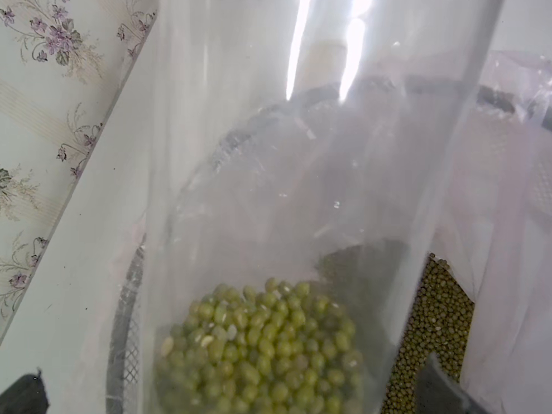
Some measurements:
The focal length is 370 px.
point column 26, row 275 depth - 57 centimetres
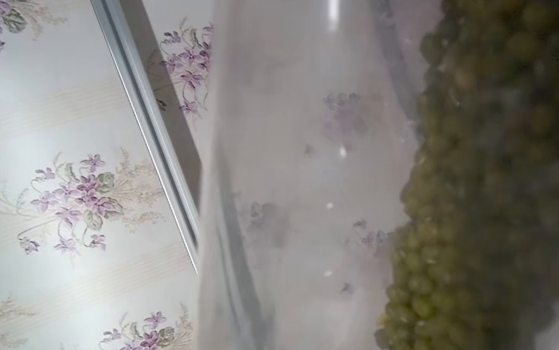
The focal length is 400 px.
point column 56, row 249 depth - 55 centimetres
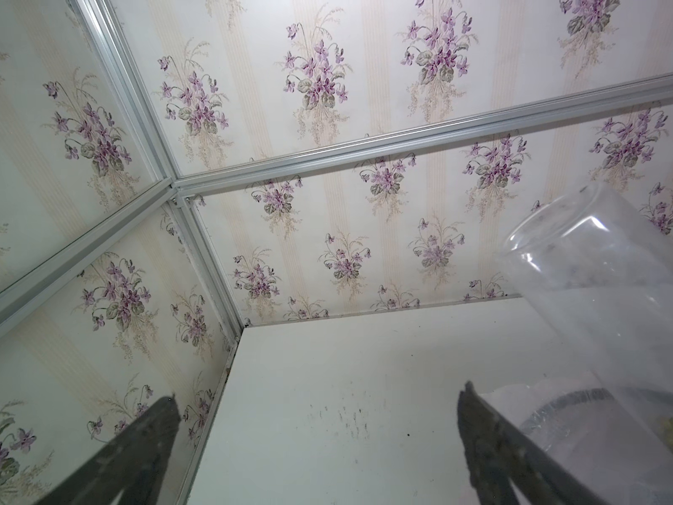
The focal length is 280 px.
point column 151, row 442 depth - 8 centimetres
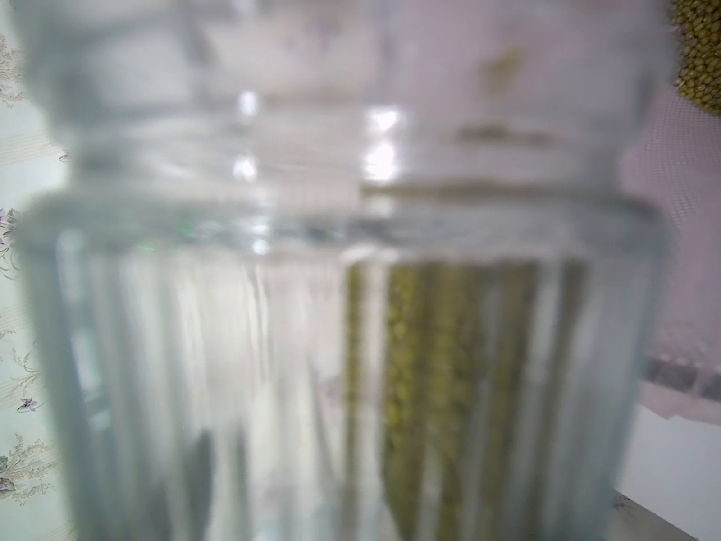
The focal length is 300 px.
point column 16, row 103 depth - 45 centimetres
